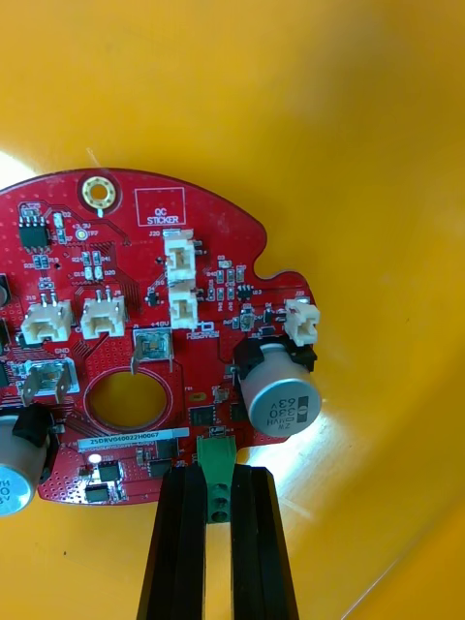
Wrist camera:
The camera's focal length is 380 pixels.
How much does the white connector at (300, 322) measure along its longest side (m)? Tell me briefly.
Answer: The maximum extent of the white connector at (300, 322) is roughly 0.011 m.
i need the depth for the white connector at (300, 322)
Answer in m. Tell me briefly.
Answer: In camera coordinates, the white connector at (300, 322) has a depth of 0.089 m.
